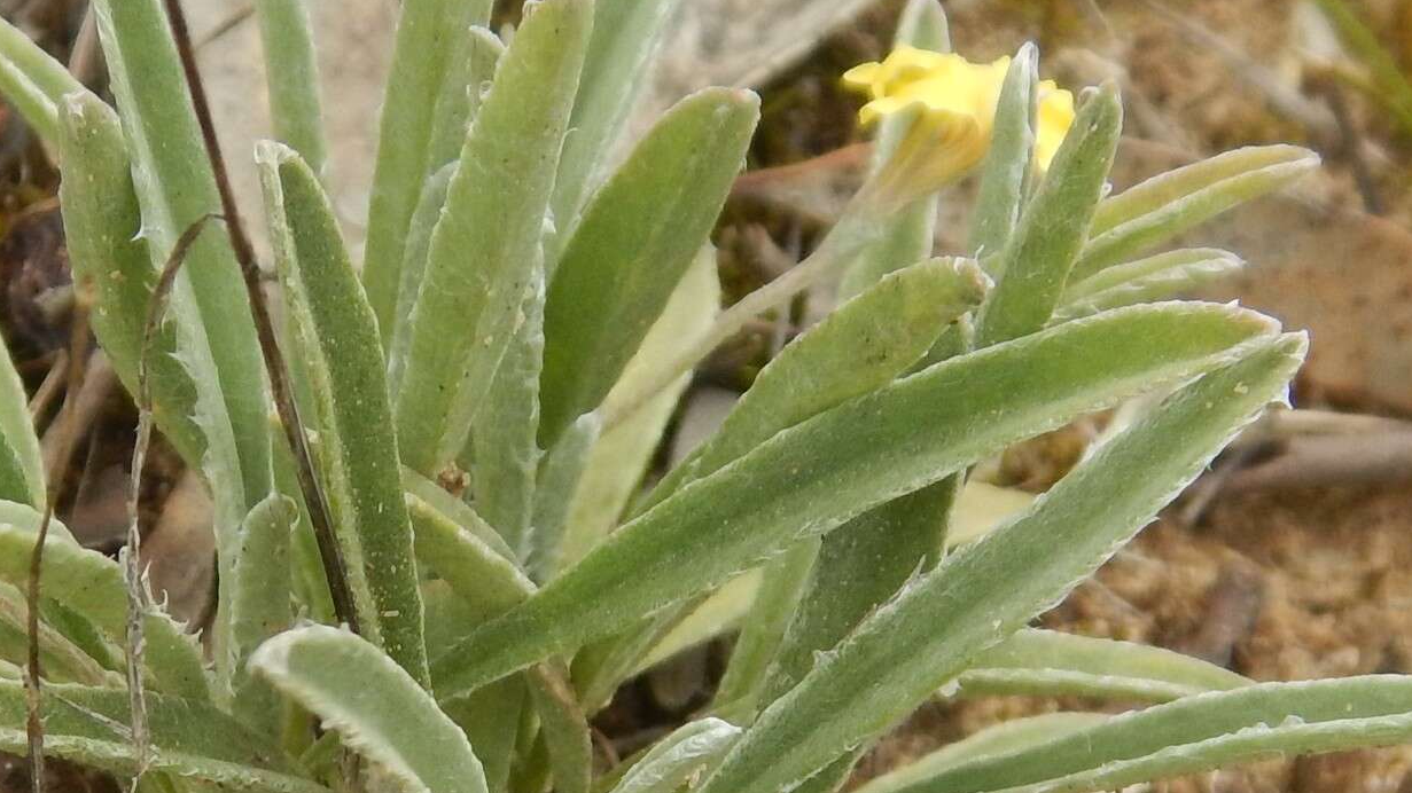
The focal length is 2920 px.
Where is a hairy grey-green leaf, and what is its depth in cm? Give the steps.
Pixel: (845, 473)
Edges: (444, 664), (1247, 312)
Size in pixels = √((1247 − 444)² + (664 − 312)²) = 877 px
True size ≈ 5.3 cm
Distance = focal length × true size ÷ size in pixels = 2920 × 5.3 ÷ 877 = 17.6 cm
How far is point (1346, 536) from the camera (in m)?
0.260
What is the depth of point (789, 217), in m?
0.254
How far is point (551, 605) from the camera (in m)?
0.183
